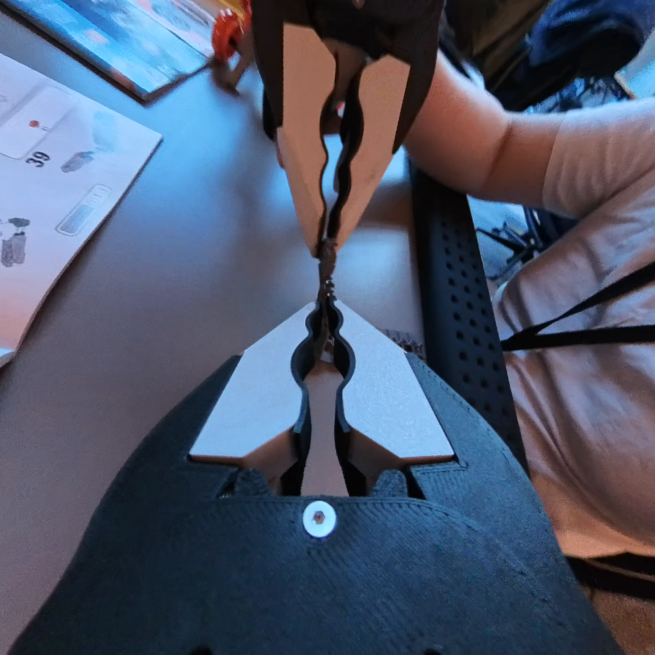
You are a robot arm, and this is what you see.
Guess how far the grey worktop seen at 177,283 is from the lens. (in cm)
17.9 cm
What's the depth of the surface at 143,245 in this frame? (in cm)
17.8 cm
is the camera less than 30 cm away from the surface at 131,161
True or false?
true
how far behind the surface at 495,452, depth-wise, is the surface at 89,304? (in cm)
8.7 cm
